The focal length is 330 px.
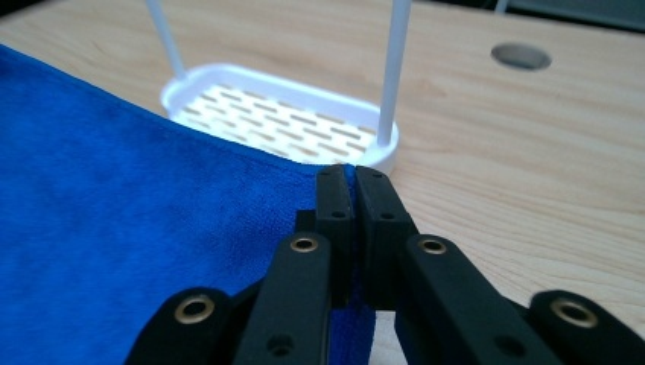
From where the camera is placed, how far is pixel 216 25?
360 millimetres

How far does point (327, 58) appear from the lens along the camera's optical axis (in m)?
0.30

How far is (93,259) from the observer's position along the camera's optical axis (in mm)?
164

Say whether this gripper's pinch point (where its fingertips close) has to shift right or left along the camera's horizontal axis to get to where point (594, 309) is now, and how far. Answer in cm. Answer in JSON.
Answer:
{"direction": "right", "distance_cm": 3.7}

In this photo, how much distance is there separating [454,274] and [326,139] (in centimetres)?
15.6

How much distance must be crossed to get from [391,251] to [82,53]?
38.6 centimetres

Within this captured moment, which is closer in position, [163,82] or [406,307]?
[406,307]

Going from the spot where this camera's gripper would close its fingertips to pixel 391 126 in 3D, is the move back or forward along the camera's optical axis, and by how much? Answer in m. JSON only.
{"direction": "forward", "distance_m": 0.064}

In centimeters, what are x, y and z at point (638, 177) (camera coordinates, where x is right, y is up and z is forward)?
(19.0, 0.4, 19.7)

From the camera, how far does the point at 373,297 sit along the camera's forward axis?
8.1cm

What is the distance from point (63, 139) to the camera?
7.34 inches

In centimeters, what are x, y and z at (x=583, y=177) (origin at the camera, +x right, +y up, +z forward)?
(15.9, 0.4, 19.8)

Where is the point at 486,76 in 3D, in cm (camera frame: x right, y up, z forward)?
(13.7, 8.9, 27.3)

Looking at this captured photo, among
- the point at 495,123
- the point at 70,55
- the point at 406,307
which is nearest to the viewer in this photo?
the point at 406,307

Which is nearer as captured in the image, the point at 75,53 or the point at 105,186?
the point at 105,186

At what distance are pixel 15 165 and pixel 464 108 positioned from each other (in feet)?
0.95

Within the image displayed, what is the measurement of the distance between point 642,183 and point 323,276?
0.23 metres

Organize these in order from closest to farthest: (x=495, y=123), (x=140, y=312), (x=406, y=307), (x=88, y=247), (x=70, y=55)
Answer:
(x=406, y=307) → (x=140, y=312) → (x=88, y=247) → (x=495, y=123) → (x=70, y=55)

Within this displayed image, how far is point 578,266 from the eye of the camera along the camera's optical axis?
161 mm

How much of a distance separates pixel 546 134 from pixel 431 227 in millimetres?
119

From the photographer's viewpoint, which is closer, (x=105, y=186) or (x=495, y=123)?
(x=105, y=186)

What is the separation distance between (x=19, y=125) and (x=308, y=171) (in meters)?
0.18

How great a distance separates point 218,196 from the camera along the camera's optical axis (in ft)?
0.51

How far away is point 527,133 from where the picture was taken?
225 mm

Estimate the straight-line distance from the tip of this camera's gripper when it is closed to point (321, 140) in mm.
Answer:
103

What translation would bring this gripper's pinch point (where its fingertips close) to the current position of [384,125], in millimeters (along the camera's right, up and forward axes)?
(24, 39, 62)

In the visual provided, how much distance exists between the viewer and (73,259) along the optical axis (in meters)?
0.17
